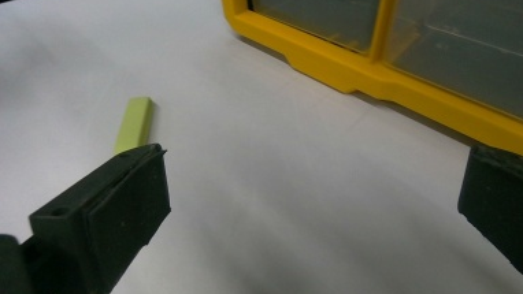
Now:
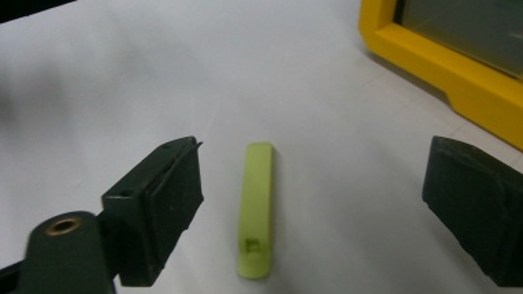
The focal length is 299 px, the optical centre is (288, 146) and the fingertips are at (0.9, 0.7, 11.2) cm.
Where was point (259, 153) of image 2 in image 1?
[136, 103]
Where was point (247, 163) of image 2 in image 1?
[126, 112]
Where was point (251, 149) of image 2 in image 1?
[131, 103]
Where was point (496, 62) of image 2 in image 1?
[313, 30]
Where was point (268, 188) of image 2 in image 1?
[141, 130]
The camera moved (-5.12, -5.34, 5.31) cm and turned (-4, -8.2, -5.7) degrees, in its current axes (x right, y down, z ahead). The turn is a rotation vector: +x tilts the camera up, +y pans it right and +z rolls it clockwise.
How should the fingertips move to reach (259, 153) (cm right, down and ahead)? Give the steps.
In image 1: (136, 103)
Lens distortion: small
With the camera's turn undone = (136, 103) rotated by (4, 8.2, 5.7) degrees = (190, 72)
Disparity in y = 72 − 153 = -81 px
Pixels from centre = 72 − 146 = -74 px
Depth = (focal length × move down − pixels from centre × move ahead) / disparity = (299 × (-5.34) − (-74) × 5.31) / (-81) = (-1596.66 − (-392.94)) / (-81) = -1203.72 / (-81) = 14.9 cm
Right of the camera = (x − centre x) × depth / focal length = (259 − 288) × 14.9 / 299 = -1.4 cm
Down from the camera = (y − centre y) × depth / focal length = (153 − 146) × 14.9 / 299 = 0.3 cm
From the fingertips = (right, down, depth) − fingertips = (-1.4, 0.3, 14.9) − (0.9, 0.7, 11.2) = (-2.3, -0.4, 3.7) cm
Between the fingers? no
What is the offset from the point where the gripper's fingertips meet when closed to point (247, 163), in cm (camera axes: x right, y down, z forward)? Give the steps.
In image 1: (126, 112)
Lens distortion: small
With the camera's turn undone = (126, 112) rotated by (4, 8.2, 5.7) degrees = (181, 80)
Disparity in y = 80 − 163 = -83 px
Pixels from centre = 80 − 146 = -66 px
Depth = (focal length × move down − pixels from centre × move ahead) / disparity = (299 × (-5.34) − (-66) × 5.31) / (-83) = (-1596.66 − (-350.46)) / (-83) = -1246.2 / (-83) = 15.0 cm
Right of the camera = (x − centre x) × depth / focal length = (247 − 288) × 15.0 / 299 = -2.1 cm
Down from the camera = (y − centre y) × depth / focal length = (163 − 146) × 15.0 / 299 = 0.9 cm
From the fingertips = (right, down, depth) − fingertips = (-2.1, 0.9, 15.0) − (0.9, 0.7, 11.2) = (-3.0, 0.2, 3.8) cm
Between the fingers? no
